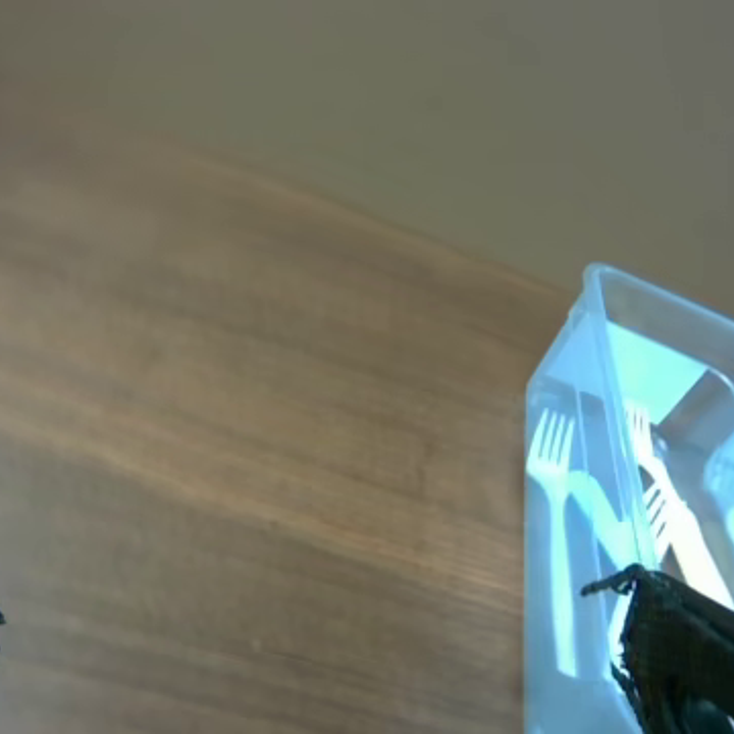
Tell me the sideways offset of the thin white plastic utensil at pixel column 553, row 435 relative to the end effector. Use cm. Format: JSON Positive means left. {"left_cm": -13.4}
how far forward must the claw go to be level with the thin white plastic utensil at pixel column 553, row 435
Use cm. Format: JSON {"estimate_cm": 24.3}
